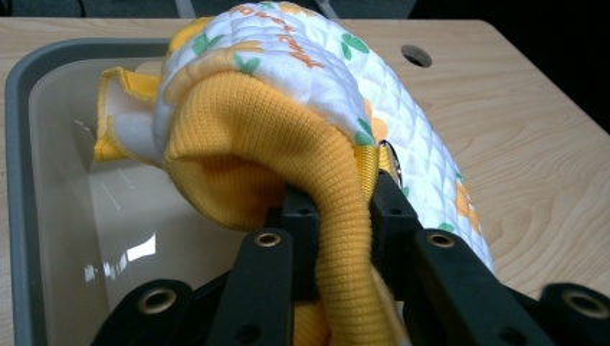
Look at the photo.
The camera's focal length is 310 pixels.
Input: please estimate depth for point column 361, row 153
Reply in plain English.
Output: Along the camera's viewing axis, point column 361, row 153 is 87mm out.
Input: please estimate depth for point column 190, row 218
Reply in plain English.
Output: Along the camera's viewing axis, point column 190, row 218 is 225mm out.
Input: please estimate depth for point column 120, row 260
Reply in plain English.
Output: Along the camera's viewing axis, point column 120, row 260 is 198mm out.
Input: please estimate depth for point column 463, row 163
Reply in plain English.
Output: Along the camera's viewing axis, point column 463, row 163 is 344mm out.
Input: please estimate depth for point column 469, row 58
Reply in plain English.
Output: Along the camera's viewing axis, point column 469, row 58 is 484mm out.
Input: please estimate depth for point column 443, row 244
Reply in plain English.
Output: Along the camera's viewing axis, point column 443, row 244 is 70mm out.
